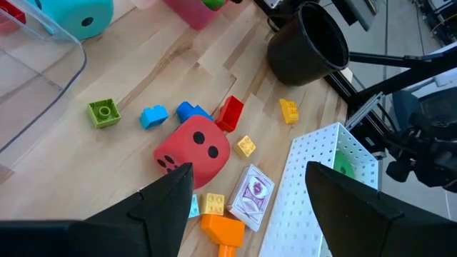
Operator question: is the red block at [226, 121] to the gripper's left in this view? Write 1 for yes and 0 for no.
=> 1
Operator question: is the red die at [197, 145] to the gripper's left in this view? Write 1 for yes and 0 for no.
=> 1
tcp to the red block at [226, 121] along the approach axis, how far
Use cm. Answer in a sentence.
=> Moving straight along its axis, the tool tip reaches the level of the red block at [226, 121] after 30.6 cm.
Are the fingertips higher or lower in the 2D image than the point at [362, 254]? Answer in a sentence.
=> The fingertips are higher in the 2D image.
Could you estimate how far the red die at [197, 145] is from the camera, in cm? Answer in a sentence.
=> The red die at [197, 145] sits 30.8 cm from the camera.
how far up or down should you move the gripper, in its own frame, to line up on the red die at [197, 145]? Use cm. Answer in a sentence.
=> The gripper's vertical error to the red die at [197, 145], expressed in its own frame, is 6.8 cm down.
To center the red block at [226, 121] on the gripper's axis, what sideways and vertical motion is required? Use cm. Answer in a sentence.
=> The sideways and vertical offset from the gripper's axis to the red block at [226, 121] is 1.9 cm left and 7.4 cm down.
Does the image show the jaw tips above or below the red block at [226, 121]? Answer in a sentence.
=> In the image, the jaw tips are below the red block at [226, 121].
